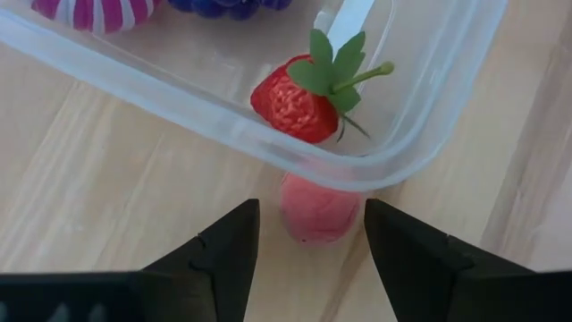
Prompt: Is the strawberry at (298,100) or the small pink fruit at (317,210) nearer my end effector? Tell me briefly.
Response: closer: the small pink fruit

